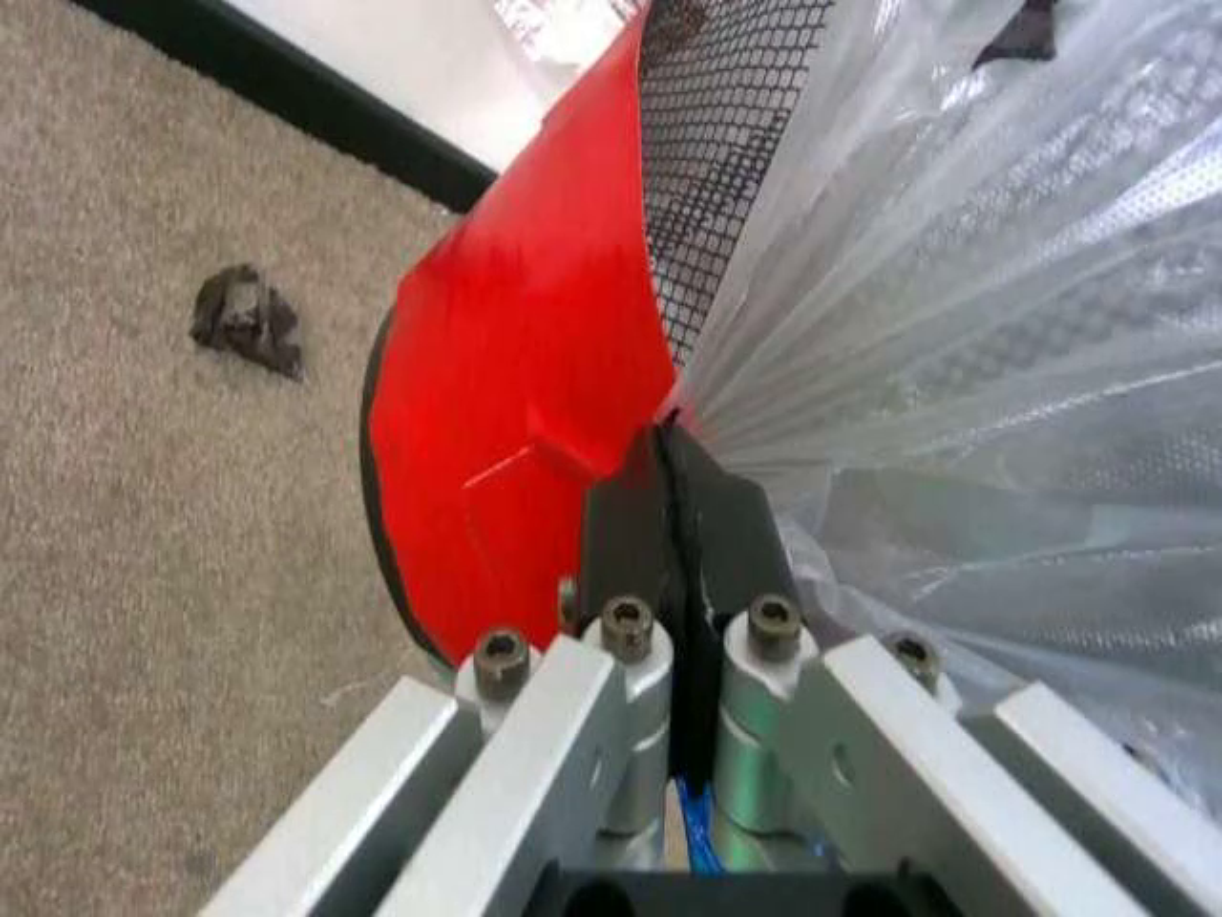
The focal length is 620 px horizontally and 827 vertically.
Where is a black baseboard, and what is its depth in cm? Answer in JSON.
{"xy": [308, 100], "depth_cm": 46.6}
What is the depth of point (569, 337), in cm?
16.9
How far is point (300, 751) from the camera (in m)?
0.37
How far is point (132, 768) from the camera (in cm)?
31.4
